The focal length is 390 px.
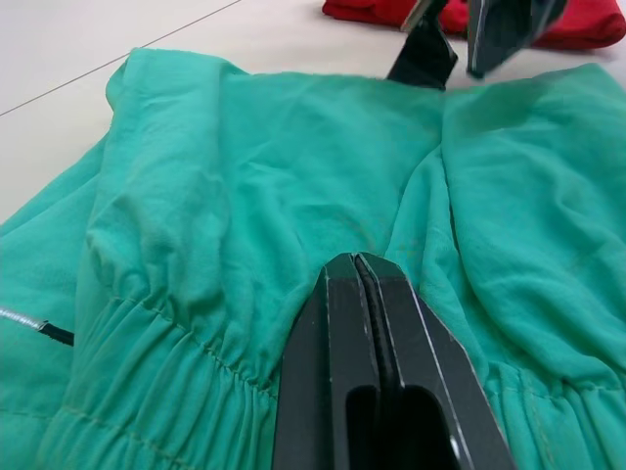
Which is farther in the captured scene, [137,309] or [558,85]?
[558,85]

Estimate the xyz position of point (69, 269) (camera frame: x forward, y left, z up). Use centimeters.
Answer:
(9.0, 5.8, -0.8)

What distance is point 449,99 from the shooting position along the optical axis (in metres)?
0.149

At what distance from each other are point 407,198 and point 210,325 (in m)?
0.069

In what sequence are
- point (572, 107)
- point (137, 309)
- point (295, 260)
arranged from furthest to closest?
point (572, 107)
point (295, 260)
point (137, 309)

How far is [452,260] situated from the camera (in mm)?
98

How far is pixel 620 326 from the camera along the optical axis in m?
0.080

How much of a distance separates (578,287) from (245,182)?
0.303 ft

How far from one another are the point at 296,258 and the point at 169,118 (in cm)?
6.7

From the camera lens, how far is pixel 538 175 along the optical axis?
11.8 cm

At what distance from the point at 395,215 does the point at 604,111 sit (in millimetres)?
85

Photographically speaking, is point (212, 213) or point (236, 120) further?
point (236, 120)

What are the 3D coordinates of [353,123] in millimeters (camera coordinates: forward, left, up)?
(141, -15, 40)

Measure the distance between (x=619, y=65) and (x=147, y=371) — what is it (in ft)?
1.054

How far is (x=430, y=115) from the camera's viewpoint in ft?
0.475

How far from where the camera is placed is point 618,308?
0.083 meters

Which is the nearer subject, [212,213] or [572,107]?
[212,213]

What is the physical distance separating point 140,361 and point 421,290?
62 millimetres

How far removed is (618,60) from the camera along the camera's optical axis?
25.4 centimetres

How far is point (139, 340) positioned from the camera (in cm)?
6.7

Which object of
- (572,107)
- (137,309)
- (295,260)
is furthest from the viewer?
(572,107)

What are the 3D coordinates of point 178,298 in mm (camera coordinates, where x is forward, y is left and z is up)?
(72, 25, -12)

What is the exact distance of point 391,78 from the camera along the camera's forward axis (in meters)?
0.205
